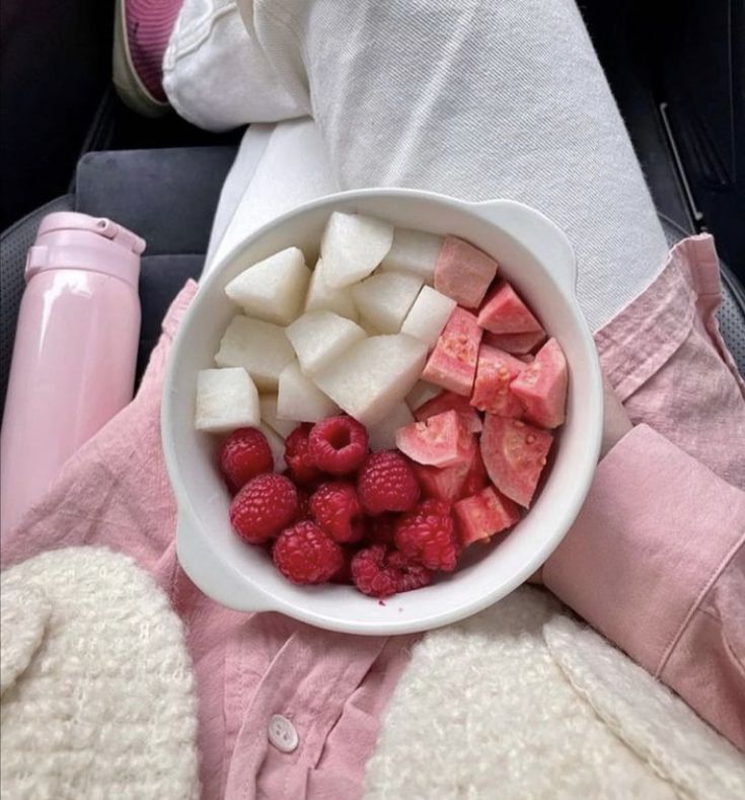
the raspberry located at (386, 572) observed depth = 48.6 cm
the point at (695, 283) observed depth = 57.0 cm
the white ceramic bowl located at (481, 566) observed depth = 48.6 cm
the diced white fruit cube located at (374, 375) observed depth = 48.7 cm
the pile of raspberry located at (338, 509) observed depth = 48.1 cm
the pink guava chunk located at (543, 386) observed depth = 47.5 cm
